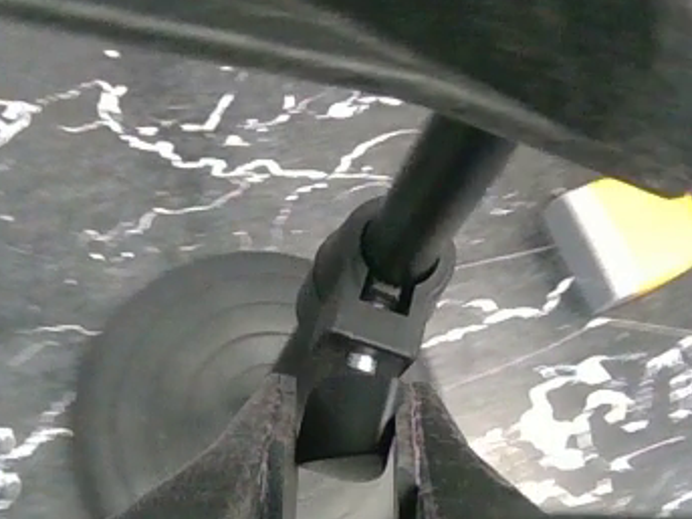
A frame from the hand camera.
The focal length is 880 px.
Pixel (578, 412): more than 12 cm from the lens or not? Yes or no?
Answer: yes
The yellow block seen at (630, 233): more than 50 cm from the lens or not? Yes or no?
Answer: no
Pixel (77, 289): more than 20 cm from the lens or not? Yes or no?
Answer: yes
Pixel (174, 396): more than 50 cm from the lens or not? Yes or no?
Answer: no
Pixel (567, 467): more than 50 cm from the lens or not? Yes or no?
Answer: no
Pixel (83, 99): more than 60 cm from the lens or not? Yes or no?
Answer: no
